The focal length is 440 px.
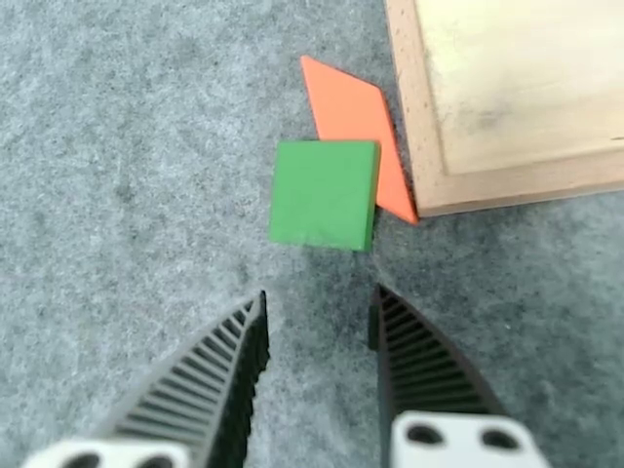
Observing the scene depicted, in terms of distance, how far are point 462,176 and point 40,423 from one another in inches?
6.78

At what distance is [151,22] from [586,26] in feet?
0.541

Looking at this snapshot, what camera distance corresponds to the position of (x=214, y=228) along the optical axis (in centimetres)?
16.1

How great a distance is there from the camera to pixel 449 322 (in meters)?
0.136

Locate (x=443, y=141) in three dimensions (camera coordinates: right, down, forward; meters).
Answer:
(0.044, -0.031, 0.145)

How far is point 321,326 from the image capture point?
144 mm

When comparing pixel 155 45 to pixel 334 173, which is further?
pixel 155 45

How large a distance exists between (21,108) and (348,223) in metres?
0.157

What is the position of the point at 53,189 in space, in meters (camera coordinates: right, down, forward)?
(-0.104, -0.019, 0.181)

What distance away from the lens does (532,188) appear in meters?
0.135

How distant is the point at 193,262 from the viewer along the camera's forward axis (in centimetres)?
16.0

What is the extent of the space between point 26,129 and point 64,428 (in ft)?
0.407

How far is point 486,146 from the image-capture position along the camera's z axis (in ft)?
0.464

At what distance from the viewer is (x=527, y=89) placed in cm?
14.1

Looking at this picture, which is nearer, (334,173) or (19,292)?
(334,173)

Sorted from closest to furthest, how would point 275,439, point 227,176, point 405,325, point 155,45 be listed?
point 405,325 < point 275,439 < point 227,176 < point 155,45

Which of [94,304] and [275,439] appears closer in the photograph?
[275,439]

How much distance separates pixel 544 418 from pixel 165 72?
182 millimetres

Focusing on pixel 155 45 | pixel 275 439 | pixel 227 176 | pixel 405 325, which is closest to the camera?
pixel 405 325

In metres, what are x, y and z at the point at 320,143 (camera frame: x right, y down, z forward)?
(0.004, -0.031, 0.147)

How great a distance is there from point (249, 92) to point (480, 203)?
95 mm

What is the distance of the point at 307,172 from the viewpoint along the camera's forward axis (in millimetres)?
146

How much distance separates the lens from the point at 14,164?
18.8 centimetres
